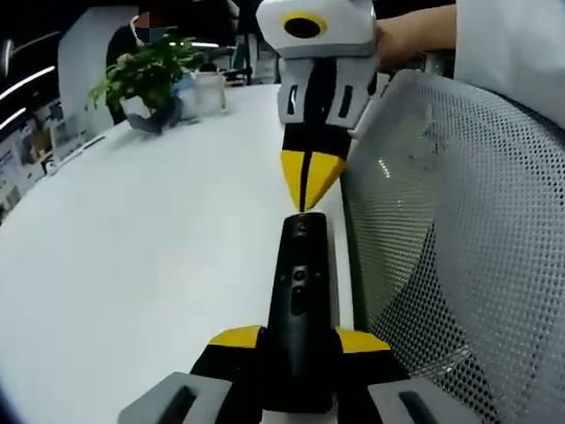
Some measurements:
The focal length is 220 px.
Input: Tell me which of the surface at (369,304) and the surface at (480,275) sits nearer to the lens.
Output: the surface at (480,275)
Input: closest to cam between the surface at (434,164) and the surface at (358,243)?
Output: the surface at (434,164)
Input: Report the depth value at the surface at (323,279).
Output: around 126 millimeters
